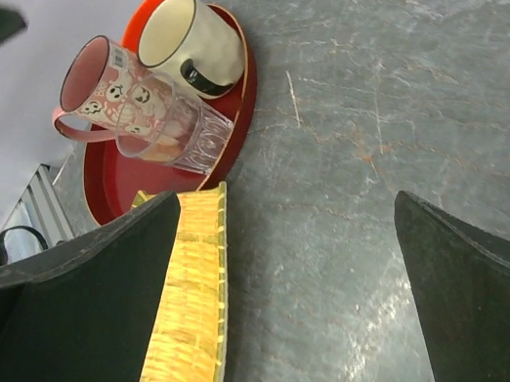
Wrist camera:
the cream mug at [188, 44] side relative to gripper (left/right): Left
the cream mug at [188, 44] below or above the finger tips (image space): Above
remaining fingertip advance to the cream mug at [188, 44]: 22.6 cm
